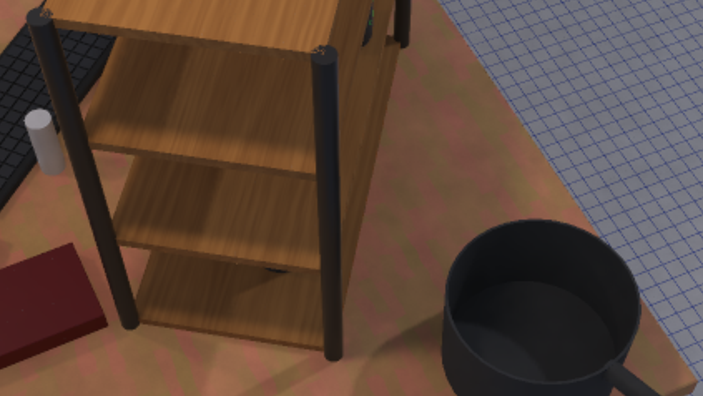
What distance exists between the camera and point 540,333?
1.332 meters

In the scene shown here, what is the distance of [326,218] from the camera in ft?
3.630

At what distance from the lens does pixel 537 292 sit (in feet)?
4.479

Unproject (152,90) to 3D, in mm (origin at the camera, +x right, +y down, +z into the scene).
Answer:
(-184, -98, 1134)

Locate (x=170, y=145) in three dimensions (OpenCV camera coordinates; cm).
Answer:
(-16.2, -4.6, 109.5)

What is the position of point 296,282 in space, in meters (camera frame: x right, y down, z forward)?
(-0.062, 0.095, 1.367)

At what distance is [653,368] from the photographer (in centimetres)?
130.9

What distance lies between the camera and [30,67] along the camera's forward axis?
61.30 inches

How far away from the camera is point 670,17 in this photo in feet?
9.173

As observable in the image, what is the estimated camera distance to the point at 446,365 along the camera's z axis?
128.9 cm

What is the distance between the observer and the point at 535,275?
1364 millimetres

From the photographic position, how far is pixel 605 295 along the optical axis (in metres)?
1.314
